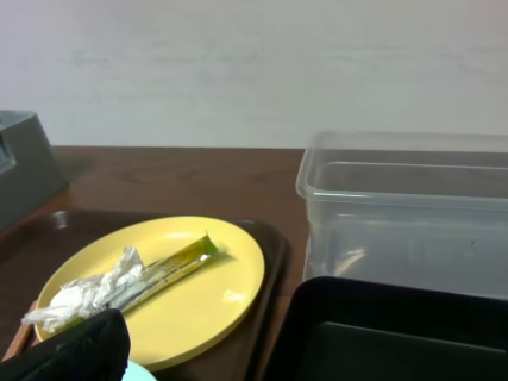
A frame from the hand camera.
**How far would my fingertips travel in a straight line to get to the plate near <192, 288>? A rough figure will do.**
I'd put it at 273mm.

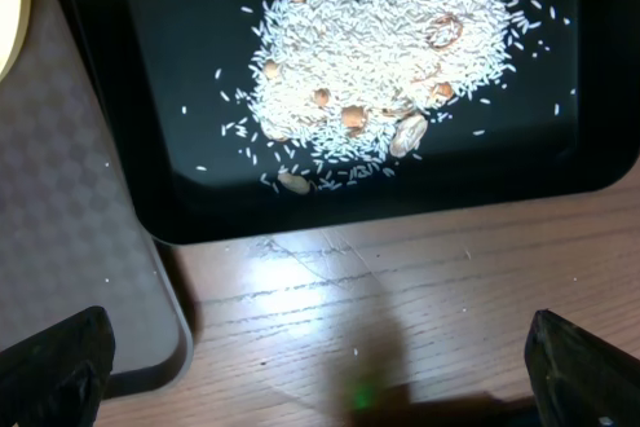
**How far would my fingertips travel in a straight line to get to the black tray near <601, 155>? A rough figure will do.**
I'd put it at 217mm.

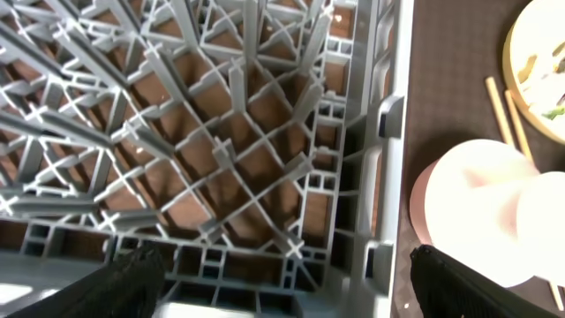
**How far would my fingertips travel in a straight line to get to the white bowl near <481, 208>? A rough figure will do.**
I'd put it at 195mm.

